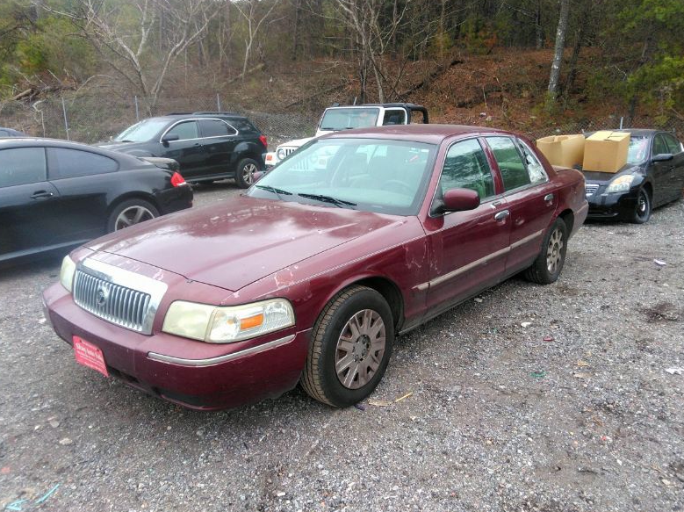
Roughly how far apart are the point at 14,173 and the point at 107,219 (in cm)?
103

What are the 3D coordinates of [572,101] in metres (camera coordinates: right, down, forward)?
(9.03, -6.07, 20.48)

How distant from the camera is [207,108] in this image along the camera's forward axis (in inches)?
911

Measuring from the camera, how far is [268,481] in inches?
102

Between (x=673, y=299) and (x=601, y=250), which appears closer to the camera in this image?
(x=673, y=299)

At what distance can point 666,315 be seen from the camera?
4689 mm

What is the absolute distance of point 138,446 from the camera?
2.81 m

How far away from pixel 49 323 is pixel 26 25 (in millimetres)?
31454

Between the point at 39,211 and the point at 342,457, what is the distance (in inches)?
172

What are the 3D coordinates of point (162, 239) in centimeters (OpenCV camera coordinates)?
(-112, -10, 320)

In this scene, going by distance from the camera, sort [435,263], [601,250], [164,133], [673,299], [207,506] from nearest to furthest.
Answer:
[207,506] → [435,263] → [673,299] → [601,250] → [164,133]

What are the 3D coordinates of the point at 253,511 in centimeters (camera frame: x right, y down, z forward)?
(-41, 119, 239)

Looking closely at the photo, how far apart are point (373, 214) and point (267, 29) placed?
1186 inches

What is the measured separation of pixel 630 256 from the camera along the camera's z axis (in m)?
6.54

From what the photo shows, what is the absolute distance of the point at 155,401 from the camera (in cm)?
321

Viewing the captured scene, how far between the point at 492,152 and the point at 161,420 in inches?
131

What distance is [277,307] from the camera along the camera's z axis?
2627mm

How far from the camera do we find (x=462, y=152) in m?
4.12

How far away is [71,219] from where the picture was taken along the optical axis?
562 centimetres

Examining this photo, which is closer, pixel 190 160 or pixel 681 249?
pixel 681 249

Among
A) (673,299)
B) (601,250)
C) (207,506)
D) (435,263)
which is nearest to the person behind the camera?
(207,506)

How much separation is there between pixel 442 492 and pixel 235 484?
1.02 meters

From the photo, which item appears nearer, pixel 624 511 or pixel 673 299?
pixel 624 511
